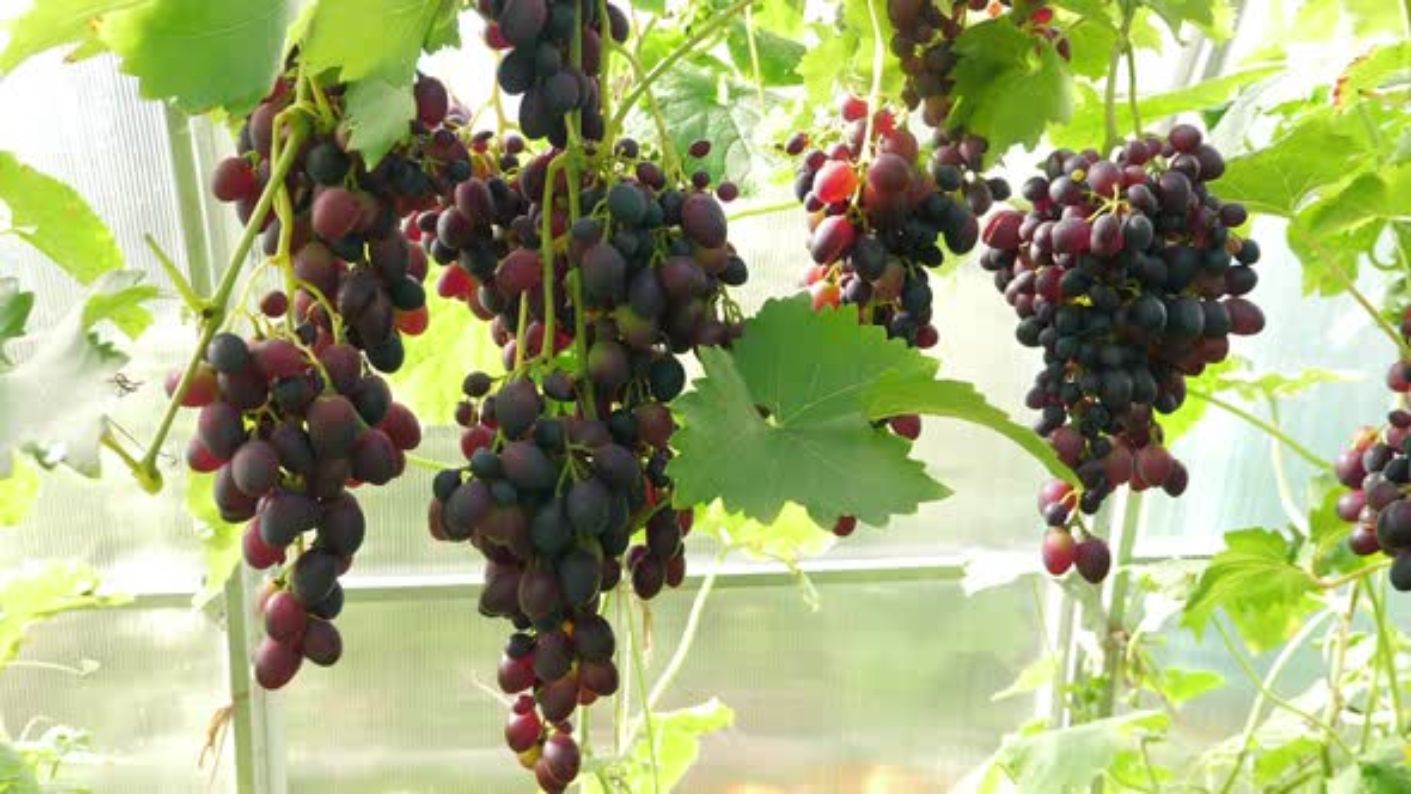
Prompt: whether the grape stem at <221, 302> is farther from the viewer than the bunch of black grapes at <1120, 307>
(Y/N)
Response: N.

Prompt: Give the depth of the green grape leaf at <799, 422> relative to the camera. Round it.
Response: 106 centimeters or so.

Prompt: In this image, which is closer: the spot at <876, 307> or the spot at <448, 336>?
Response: The spot at <876, 307> is nearer.

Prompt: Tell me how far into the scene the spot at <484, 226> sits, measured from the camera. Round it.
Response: I'd say 105 centimeters.

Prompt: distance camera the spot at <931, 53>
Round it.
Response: That's 118 centimeters.

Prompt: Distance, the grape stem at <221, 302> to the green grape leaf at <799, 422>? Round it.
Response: Roughly 30 centimeters in a straight line.

